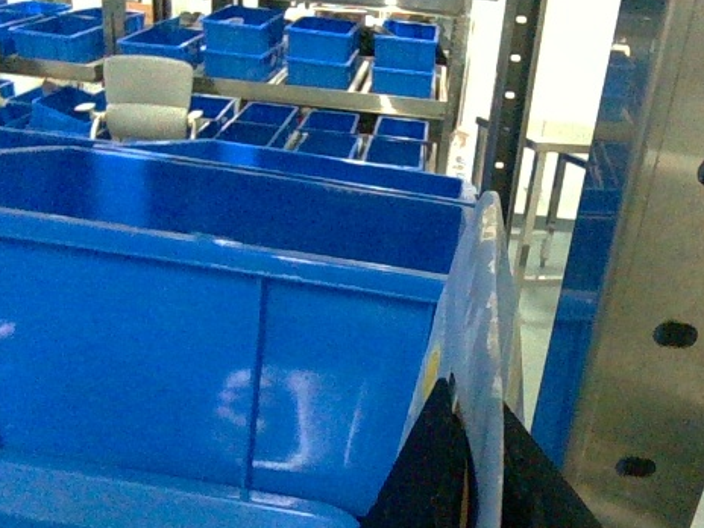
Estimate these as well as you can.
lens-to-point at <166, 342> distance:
38 centimetres
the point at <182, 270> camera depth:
36 centimetres
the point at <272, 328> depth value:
37 centimetres
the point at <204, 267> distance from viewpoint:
36 centimetres
